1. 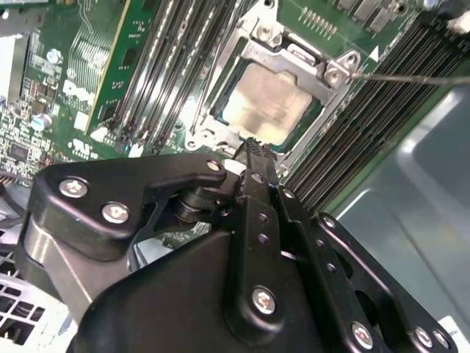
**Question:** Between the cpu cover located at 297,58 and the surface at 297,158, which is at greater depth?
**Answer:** the surface at 297,158

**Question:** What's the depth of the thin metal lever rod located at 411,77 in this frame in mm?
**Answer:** 167 mm

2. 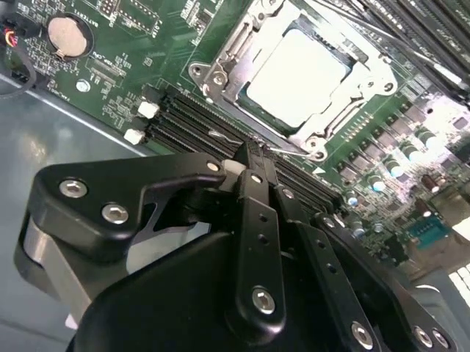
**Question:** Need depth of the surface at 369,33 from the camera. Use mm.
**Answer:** 149 mm

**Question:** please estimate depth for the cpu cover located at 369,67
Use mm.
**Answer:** 157 mm

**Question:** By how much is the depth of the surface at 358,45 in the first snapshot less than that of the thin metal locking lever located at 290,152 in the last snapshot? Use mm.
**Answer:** 31 mm

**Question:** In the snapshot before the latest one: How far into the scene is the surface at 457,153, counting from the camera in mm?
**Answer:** 157 mm

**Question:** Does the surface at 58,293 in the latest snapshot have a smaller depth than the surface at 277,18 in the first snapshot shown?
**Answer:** yes

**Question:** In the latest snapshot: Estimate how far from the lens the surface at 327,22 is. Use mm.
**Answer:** 145 mm

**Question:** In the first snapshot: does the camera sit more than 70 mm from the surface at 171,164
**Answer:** yes

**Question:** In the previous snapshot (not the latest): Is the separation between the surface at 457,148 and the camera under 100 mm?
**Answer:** no

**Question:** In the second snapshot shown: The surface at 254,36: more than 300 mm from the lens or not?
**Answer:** no

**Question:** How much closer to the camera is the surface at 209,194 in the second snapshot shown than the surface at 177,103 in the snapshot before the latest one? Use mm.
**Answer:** 70 mm

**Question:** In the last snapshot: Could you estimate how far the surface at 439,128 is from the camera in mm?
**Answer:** 177 mm

